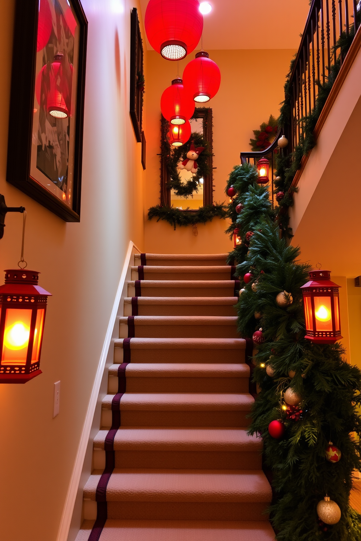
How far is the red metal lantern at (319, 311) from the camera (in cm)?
167.8
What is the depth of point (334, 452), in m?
1.603
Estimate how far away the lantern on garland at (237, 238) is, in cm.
337.5
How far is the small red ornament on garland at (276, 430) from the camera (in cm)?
176.8
